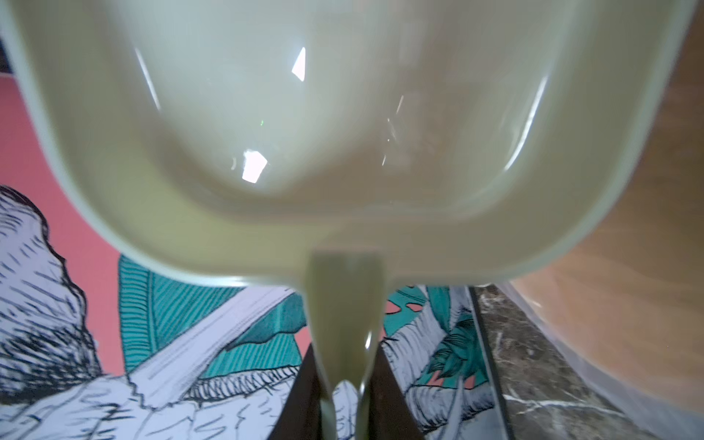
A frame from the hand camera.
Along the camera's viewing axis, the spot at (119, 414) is 27.3 centimetres out.
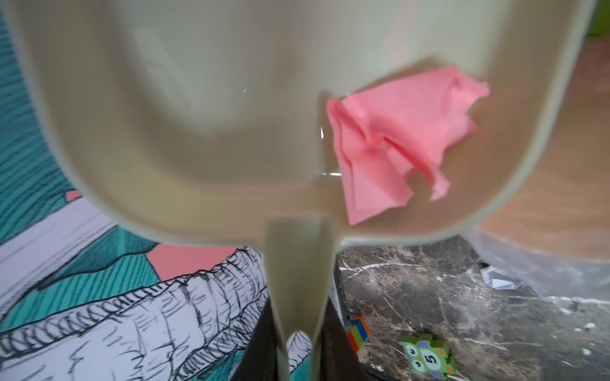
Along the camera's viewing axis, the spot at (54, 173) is 22.9 centimetres out.
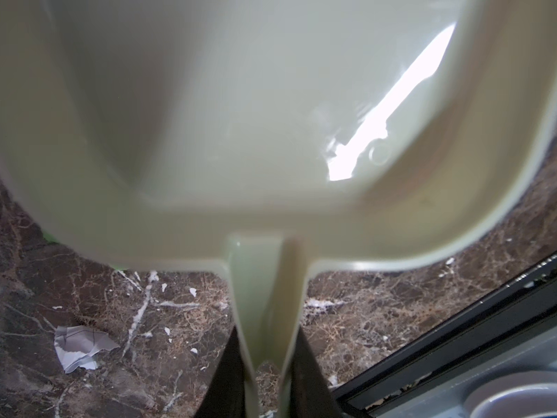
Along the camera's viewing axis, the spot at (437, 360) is 20.5 centimetres out.
